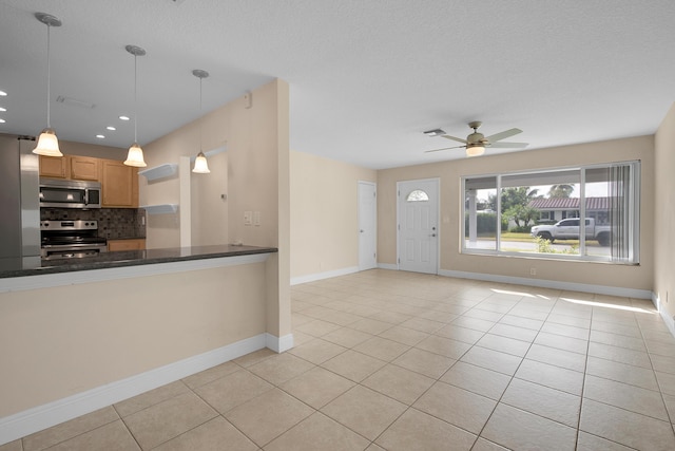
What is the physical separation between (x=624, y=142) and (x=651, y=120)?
961 mm

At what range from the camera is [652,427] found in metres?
1.82

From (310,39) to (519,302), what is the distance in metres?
4.46

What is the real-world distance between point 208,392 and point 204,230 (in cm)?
234

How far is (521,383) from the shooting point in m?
2.31

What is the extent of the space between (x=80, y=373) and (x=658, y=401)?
3.85 m

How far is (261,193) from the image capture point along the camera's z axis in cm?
297

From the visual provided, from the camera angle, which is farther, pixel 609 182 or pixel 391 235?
pixel 391 235

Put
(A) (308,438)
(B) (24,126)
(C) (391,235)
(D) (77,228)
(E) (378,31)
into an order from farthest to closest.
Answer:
(C) (391,235), (D) (77,228), (B) (24,126), (E) (378,31), (A) (308,438)

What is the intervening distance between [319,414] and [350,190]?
5407 mm

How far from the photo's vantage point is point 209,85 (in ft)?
9.60

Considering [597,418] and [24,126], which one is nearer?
[597,418]

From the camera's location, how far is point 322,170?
6227 millimetres

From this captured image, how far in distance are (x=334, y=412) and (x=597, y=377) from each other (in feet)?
6.92

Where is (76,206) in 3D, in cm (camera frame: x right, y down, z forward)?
(-401, -29, 466)

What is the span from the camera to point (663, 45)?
2223 mm

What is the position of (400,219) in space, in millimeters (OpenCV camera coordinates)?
(1524, -154, 7371)

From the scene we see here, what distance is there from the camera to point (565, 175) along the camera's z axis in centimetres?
539

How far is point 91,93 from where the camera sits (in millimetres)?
3086

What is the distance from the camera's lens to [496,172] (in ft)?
19.6

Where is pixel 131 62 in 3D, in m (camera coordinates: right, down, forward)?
(-1.70, -1.34, 2.51)

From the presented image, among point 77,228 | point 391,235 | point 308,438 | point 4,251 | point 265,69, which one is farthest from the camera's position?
point 391,235

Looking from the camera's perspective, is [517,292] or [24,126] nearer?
[24,126]
